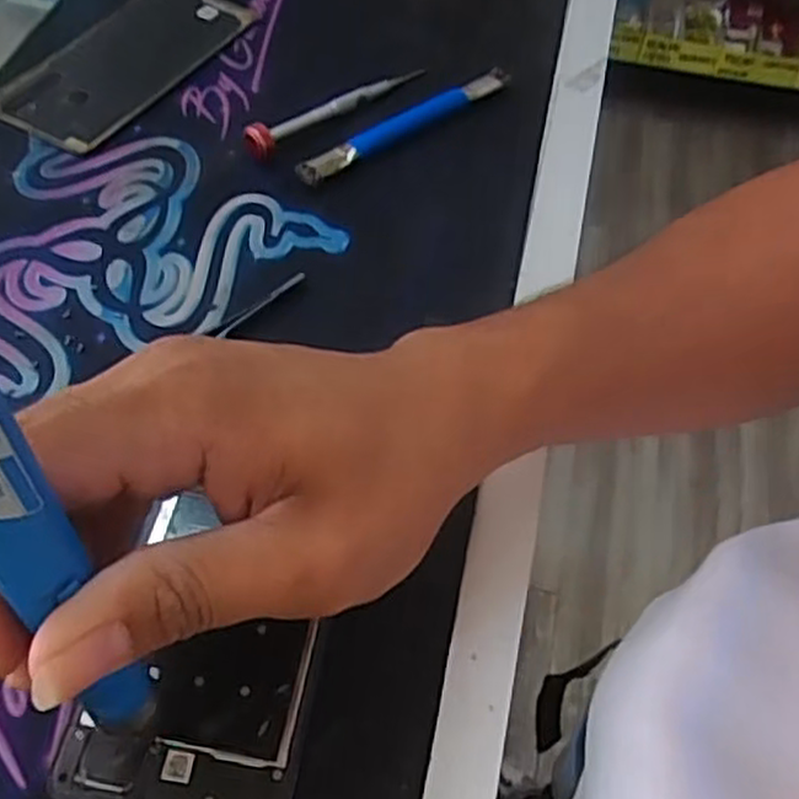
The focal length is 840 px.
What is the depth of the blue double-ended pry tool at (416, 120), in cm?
43.5
